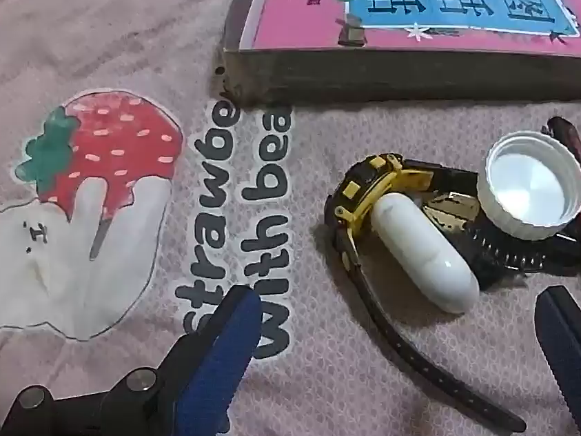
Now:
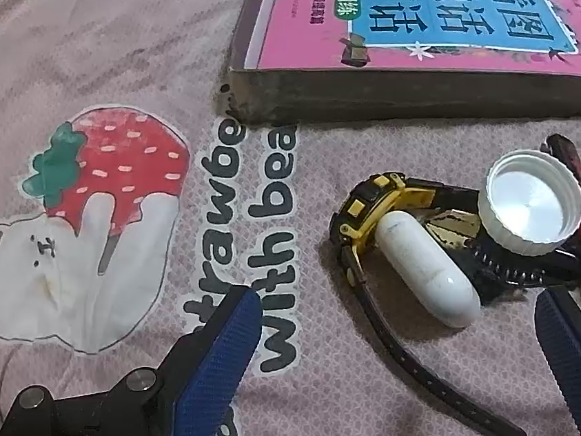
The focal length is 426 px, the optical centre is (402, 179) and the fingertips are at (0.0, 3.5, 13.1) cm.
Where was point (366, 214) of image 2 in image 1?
[362, 196]
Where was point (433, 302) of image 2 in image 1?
[430, 287]
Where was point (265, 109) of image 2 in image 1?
[260, 90]
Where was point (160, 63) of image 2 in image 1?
[155, 46]
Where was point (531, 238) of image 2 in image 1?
[532, 221]
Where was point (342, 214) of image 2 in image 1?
[337, 196]
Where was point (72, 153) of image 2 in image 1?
[65, 138]
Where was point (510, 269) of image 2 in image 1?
[509, 253]
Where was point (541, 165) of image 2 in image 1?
[542, 148]
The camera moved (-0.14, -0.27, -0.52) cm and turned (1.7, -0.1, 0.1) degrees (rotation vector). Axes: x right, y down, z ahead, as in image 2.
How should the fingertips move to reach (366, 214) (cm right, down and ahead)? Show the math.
Same point in image 1: (362, 196)
Lens distortion: small
With the camera's turn undone = (362, 196) rotated by (-1.7, 0.1, -0.1) degrees = (363, 209)
Parallax in y = 209 − 214 = -5 px, too small to triangulate
Estimated depth ≈ 18.7 cm
Right of the camera = (x − centre x) × depth ÷ focal length = (366 − 402) × 18.7 ÷ 426 = -1.6 cm
Down from the camera = (y − centre y) × depth ÷ focal length = (214 − 179) × 18.7 ÷ 426 = 1.5 cm
From the fingertips = (right, down, depth) − fingertips = (-1.6, 1.5, 18.7) − (0.0, 3.5, 13.1) = (-1.6, -2.0, 5.6) cm
Between the fingers? no
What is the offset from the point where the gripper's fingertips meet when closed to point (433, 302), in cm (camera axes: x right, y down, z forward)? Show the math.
Same point in image 1: (430, 287)
Lens distortion: small
With the camera's turn undone = (430, 287) rotated by (-1.7, 0.1, -0.1) degrees = (431, 301)
Parallax in x = 431 − 433 = -2 px, too small to triangulate
Estimated depth ≈ 16.6 cm
Right of the camera ≈ 1.2 cm
Down from the camera ≈ 5.0 cm
From the fingertips = (right, down, depth) − fingertips = (1.2, 5.0, 16.6) − (0.0, 3.5, 13.1) = (1.2, 1.5, 3.5) cm
Between the fingers? no
